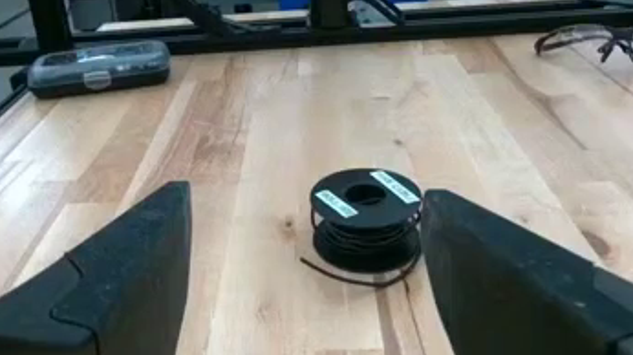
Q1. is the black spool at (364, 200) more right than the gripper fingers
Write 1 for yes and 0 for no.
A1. 1

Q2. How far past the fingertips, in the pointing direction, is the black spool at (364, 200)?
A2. Counting only the direction the gripper points, the black spool at (364, 200) is ahead of the jaw tips by 0.228 m.

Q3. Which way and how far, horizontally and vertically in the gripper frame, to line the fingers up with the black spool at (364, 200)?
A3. Aligning the claw with the black spool at (364, 200) in the gripper's frame takes 0.057 m to the right and 0.126 m down.

